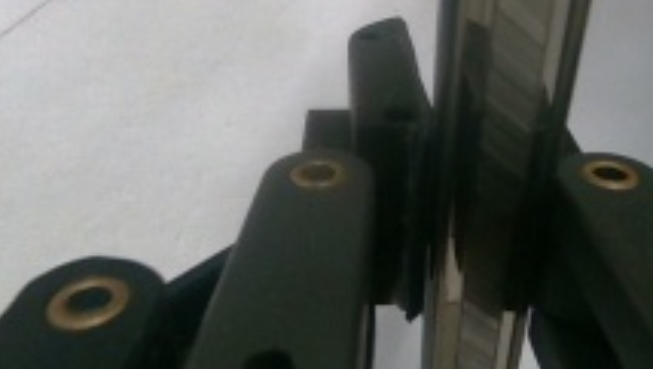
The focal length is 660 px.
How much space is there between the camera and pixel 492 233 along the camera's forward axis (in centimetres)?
8.3

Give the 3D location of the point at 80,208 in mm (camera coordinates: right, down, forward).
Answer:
(-57, 5, 162)

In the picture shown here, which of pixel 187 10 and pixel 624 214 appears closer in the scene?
pixel 624 214

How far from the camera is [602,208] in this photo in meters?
0.073

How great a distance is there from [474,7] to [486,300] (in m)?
0.041

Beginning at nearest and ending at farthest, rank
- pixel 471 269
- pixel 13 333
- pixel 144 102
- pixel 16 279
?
pixel 13 333, pixel 471 269, pixel 16 279, pixel 144 102

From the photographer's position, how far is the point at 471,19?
0.069 metres

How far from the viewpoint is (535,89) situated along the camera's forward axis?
0.072m

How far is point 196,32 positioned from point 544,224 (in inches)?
5.29

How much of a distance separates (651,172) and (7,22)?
16.5 centimetres

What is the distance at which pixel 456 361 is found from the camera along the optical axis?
0.313 ft

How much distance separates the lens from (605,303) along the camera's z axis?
0.217ft

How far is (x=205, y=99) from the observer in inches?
7.13

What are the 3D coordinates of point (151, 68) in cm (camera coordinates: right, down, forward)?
(-4.7, -3.2, 18.2)

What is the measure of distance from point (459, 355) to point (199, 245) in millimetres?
85

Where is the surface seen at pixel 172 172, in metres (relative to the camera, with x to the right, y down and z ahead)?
(-0.038, -0.003, 0.170)

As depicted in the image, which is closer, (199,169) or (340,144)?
(340,144)

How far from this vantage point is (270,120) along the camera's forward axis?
0.597 ft

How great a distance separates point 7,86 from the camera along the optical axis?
17.1cm

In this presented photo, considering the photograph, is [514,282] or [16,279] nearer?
[514,282]

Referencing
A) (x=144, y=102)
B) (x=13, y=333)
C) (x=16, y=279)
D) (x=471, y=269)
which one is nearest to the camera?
(x=13, y=333)

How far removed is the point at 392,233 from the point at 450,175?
0.049 ft
